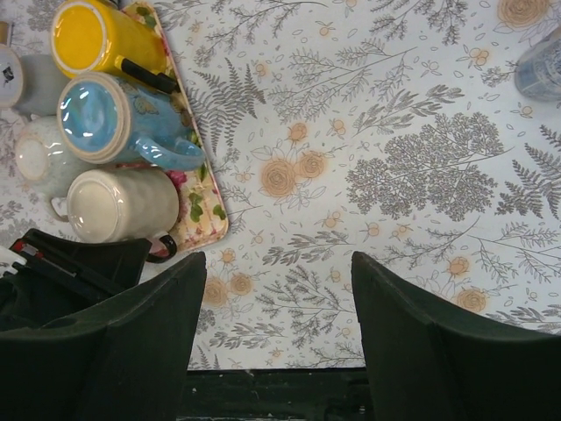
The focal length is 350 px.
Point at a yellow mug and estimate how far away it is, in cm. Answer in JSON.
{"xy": [94, 35], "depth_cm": 33.7}
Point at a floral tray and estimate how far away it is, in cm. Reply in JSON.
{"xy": [202, 225], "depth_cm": 43.1}
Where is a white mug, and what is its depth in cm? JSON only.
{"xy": [117, 203], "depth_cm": 34.5}
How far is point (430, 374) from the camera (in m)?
0.069
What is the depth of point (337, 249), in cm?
39.0
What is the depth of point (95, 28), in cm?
33.6
